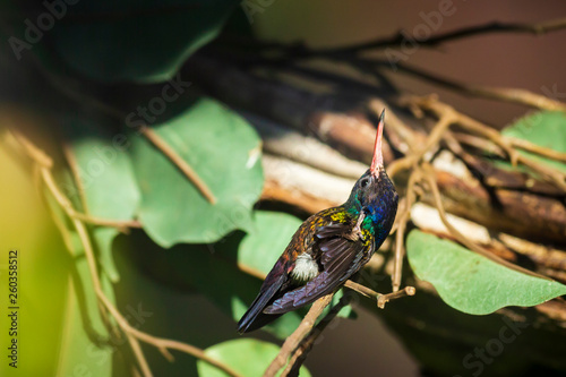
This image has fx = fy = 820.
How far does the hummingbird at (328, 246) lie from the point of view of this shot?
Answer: 10.2 inches
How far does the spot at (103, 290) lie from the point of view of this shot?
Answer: 13.2 inches
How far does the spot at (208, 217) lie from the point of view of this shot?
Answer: 13.5 inches
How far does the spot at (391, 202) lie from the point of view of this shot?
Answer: 10.4 inches
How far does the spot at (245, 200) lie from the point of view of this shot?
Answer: 13.5 inches
